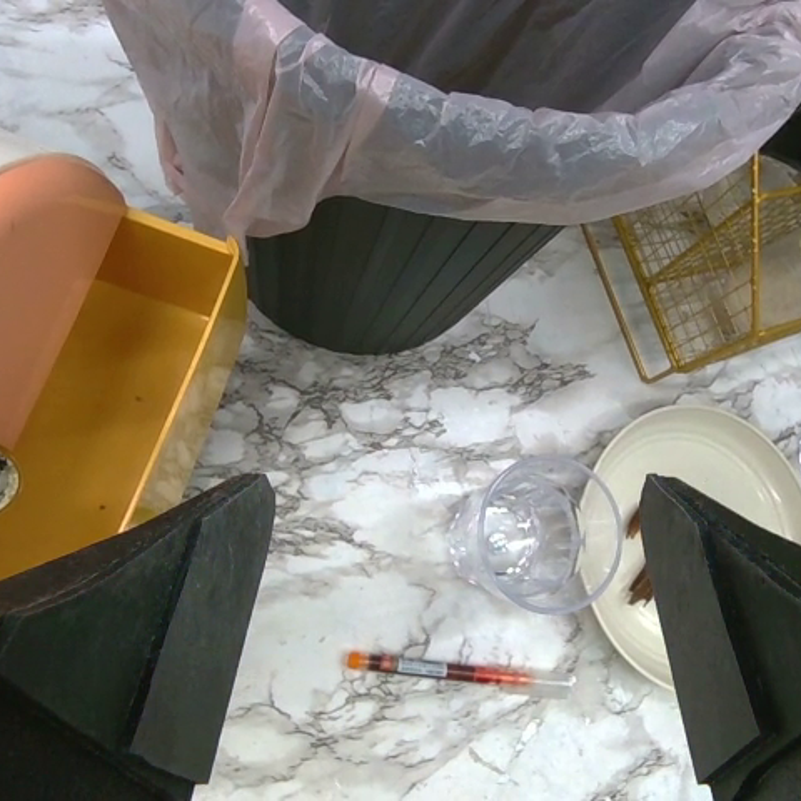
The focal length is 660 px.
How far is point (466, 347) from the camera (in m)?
0.455
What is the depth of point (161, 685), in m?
0.098
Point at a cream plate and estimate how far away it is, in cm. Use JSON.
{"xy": [703, 446], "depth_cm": 49.0}
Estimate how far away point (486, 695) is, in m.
0.404
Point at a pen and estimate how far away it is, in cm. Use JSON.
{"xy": [524, 683], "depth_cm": 40.6}
